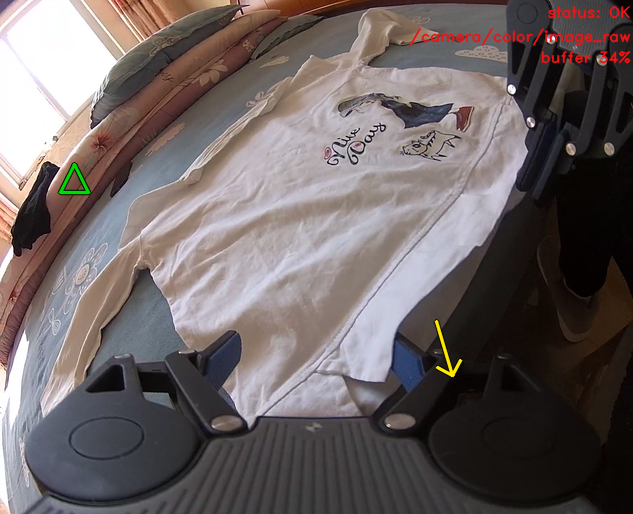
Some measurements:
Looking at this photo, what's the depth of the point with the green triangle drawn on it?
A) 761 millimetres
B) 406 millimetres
A
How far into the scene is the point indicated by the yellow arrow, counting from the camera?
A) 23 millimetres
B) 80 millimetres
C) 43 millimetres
B
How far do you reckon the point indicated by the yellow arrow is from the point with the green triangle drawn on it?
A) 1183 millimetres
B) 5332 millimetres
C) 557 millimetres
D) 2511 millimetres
A
